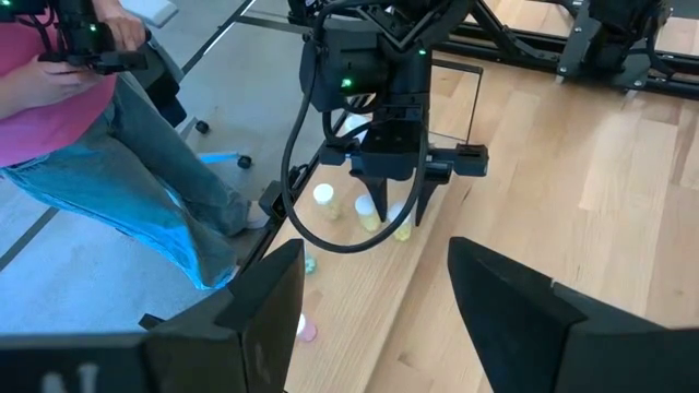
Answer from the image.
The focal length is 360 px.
- What's the camera's distance to the surface at 646,225?
1: 0.21 m
2: 0.10 m
3: 0.46 m
4: 1.00 m
- 3
- the camera and the surface at 270,127 less than 1 m apart?
1: No
2: Yes
- 1
- How far back from the lens is the surface at 497,109?
1: 0.28 m
2: 0.60 m
- 2
